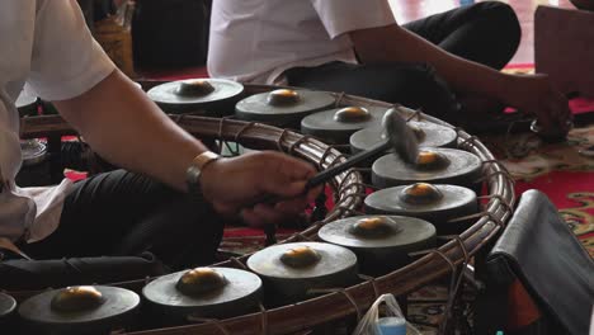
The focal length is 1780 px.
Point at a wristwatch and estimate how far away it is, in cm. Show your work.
Pixel: (197, 170)
Endpoints: (188, 190), (208, 151)
Size in the image = sqrt((208 - 188)^2 + (190 - 151)^2) = 44 px
Real size ≈ 6.1 cm
Depth = focal length * real size / size in the image = 1780 * 6.1 / 44 = 246.8 cm
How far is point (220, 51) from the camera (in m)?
3.494
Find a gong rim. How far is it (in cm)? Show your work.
Pixel: (208, 301)
Endpoints: (144, 296), (262, 288)
Size in the image = sqrt((262 - 144)^2 + (296 - 288)^2) = 118 px
Real size ≈ 13.5 cm
Depth = focal length * real size / size in the image = 1780 * 13.5 / 118 = 203.6 cm
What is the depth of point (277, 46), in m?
3.455
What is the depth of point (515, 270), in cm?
212.1
